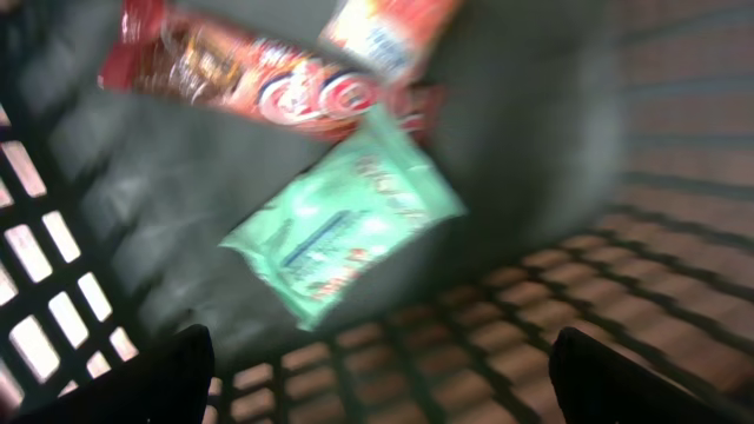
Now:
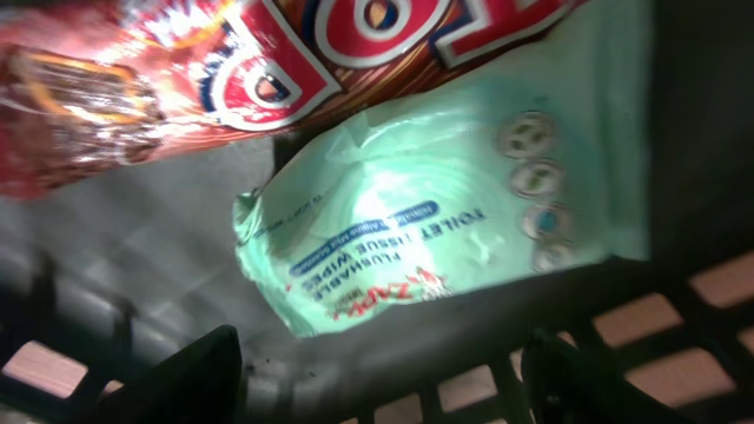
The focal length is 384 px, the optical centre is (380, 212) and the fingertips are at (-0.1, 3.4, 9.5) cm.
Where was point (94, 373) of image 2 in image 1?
[81, 260]
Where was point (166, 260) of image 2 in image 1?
[189, 194]
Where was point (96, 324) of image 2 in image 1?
[99, 225]
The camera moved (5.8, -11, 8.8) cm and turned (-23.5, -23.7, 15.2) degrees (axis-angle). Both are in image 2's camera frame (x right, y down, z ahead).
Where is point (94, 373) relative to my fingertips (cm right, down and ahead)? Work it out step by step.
Same point in image 1: (81, 260)
Lens distortion: small
Corrected for the turn = (81, 260) rotated by (23.5, 23.7, -15.2) degrees = (281, 150)
Parallax in y = 150 - 373 = -223 px
Pixels from centre = 150 - 212 = -62 px
Depth = (focal length × move down - pixels from centre × move ahead) / parallax = (384 × (-11) - (-62) × 8.8) / (-223) = (-4224 - (-545.6)) / (-223) = -3678.4 / (-223) = 16.5 cm
Right of the camera ≈ -12.4 cm
Down from the camera ≈ 7.1 cm
From the fingertips = (right, down, depth) - fingertips = (-12.4, 7.1, 16.5) - (-0.1, 3.4, 9.5) = (-12.3, 3.7, 7.0) cm
Between the fingers? no
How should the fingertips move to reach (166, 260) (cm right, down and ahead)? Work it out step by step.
Same point in image 1: (189, 194)
Lens distortion: small
Corrected for the turn = (189, 194) rotated by (23.5, 23.7, -15.2) degrees = (335, 66)
Parallax in y = 66 - 260 = -194 px
Pixels from centre = 66 - 212 = -146 px
Depth = (focal length × move down - pixels from centre × move ahead) / parallax = (384 × (-11) - (-146) × 8.8) / (-194) = (-4224 - (-1284.8)) / (-194) = -2939.2 / (-194) = 15.2 cm
Right of the camera = (x - centre x) × depth / focal length = (166 - 380) × 15.2 / 384 = -8.5 cm
Down from the camera = (y - centre y) × depth / focal length = (260 - 212) × 15.2 / 384 = 1.9 cm
From the fingertips = (right, down, depth) - fingertips = (-8.5, 1.9, 15.2) - (-0.1, 3.4, 9.5) = (-8.4, -1.5, 5.7) cm
Between the fingers? no
